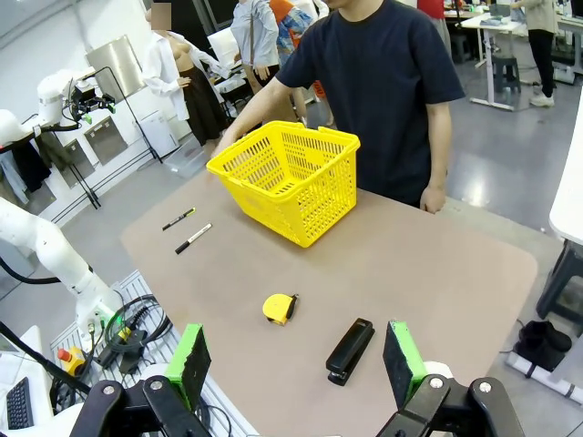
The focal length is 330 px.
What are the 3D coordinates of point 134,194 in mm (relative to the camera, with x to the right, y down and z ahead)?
(-1891, -374, 3652)

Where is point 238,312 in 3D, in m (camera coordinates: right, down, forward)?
(-0.117, 0.190, 0.697)

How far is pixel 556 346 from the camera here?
99.8cm

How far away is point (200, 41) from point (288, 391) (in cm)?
369.6

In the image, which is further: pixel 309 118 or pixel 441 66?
pixel 309 118

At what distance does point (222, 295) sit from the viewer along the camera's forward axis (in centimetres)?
75.0

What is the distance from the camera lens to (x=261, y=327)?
650mm

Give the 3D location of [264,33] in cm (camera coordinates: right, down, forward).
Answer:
(-17.9, -126.4, 191.4)

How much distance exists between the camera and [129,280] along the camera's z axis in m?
1.140

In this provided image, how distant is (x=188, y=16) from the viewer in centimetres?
299.1

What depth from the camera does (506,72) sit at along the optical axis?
9.002 ft

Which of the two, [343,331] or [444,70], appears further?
[444,70]

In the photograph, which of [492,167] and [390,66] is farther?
[492,167]

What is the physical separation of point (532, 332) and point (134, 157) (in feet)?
15.510

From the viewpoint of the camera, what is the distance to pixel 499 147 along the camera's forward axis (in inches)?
91.61

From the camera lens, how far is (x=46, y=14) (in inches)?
104.17

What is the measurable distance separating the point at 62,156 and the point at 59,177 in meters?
0.307

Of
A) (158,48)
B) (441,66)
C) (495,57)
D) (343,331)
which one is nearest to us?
(343,331)

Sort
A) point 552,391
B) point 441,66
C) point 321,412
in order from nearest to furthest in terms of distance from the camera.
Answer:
point 321,412 < point 441,66 < point 552,391

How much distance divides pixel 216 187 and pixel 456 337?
0.917 meters

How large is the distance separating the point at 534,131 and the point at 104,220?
15.028 ft

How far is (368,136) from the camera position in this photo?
3.021 feet

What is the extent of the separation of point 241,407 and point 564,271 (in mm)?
1348
